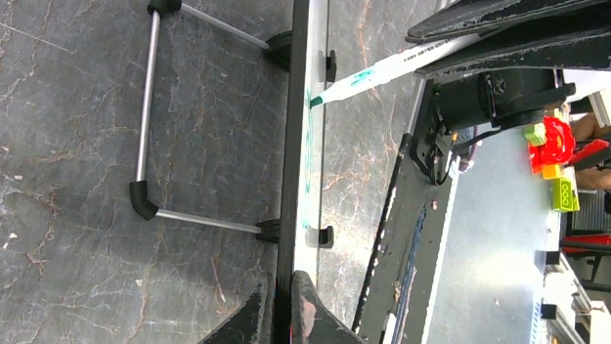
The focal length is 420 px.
Estimate the left/right move needed to align the gripper with the marker at (420, 56). -> right: 6.0 cm
If I'm looking through this camera, how far away is the marker at (420, 56)? -> approx. 18.2 cm
